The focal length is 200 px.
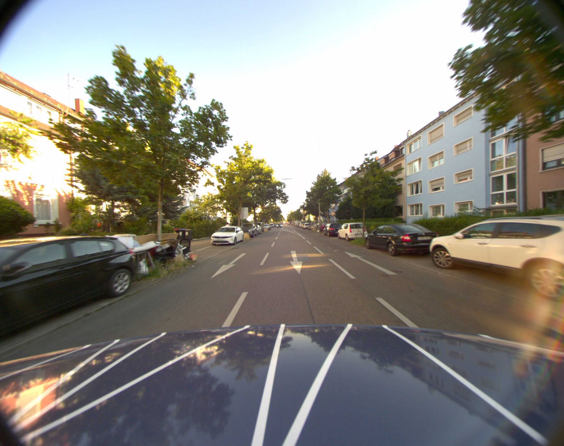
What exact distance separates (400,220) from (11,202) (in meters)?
34.2

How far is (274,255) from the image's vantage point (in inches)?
401

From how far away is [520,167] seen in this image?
1382 centimetres

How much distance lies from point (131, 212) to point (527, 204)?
25.0m

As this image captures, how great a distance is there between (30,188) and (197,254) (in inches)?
471

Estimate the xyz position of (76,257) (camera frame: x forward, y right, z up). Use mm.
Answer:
(4398, -4591, -712)

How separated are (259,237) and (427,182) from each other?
67.8 ft

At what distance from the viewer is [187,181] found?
317 inches

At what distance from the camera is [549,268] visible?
368 cm

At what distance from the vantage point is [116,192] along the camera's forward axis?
990cm

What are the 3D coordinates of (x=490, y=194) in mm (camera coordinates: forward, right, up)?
(16225, 16957, 2498)

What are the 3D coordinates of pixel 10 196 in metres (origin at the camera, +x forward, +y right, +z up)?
(11.70, -16.12, 1.68)

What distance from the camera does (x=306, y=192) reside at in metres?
34.7

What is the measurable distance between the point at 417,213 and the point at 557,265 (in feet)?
83.3

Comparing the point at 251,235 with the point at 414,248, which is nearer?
the point at 414,248

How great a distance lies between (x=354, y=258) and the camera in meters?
9.55

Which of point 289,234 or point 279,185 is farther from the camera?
point 279,185

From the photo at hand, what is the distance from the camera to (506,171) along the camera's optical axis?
15061mm

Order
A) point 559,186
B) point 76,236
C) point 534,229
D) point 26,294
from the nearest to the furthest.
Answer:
point 26,294, point 534,229, point 76,236, point 559,186

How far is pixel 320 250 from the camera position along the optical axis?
12.3 m

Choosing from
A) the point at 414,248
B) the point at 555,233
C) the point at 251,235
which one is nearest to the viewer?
the point at 555,233

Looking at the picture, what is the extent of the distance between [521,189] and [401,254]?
44.3 feet

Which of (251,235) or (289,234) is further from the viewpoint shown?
(289,234)
